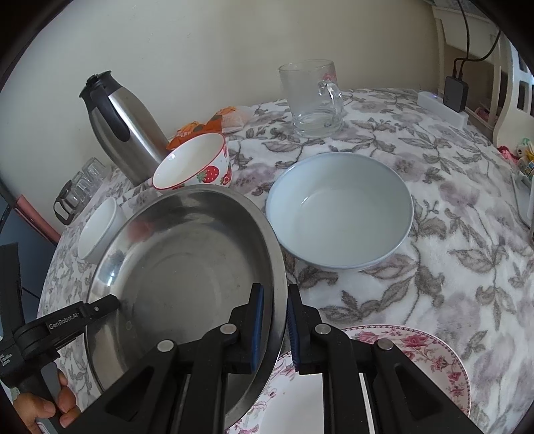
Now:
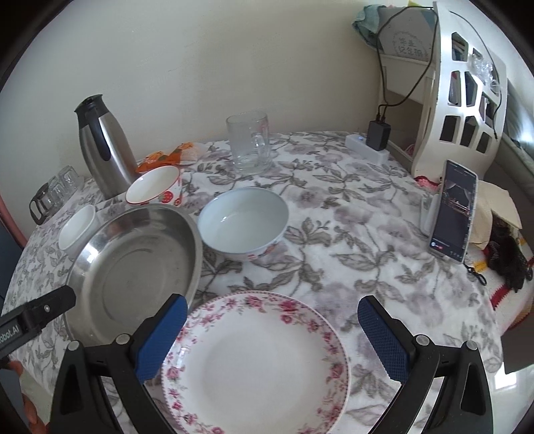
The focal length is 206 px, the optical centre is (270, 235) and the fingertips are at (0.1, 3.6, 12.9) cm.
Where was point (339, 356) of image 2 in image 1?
[462, 398]
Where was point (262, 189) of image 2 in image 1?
[350, 154]
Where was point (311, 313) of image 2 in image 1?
[444, 349]
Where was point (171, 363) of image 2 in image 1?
[240, 427]
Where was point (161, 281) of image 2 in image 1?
[213, 308]
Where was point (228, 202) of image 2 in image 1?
[308, 173]
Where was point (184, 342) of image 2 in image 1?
[257, 398]
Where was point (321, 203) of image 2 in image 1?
[421, 175]
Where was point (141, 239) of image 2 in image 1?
[179, 238]
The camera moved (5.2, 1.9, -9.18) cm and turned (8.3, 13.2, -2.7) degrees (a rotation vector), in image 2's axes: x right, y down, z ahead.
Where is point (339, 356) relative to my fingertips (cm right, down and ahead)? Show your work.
Match in image 1: (462, 398)
Lens distortion: too large to triangulate
Depth by eye: about 15.9 cm
Right of the camera: about 6.4 cm
Down from the camera: about 11.2 cm
Offset = (right, down, depth) - fingertips = (6.4, 11.2, 15.9) - (0.1, 3.6, 12.9) = (6.3, 7.6, 3.0) cm
Between the fingers? no
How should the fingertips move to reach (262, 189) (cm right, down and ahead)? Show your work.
Match in image 1: (350, 154)
Lens distortion: too large to triangulate
Depth by eye: about 27.8 cm
Right of the camera: about -1.2 cm
Down from the camera: about -6.3 cm
Offset = (right, down, depth) - fingertips = (-1.2, -6.3, 27.8) - (0.1, 3.6, 12.9) = (-1.3, -9.9, 14.9) cm
Between the fingers? no
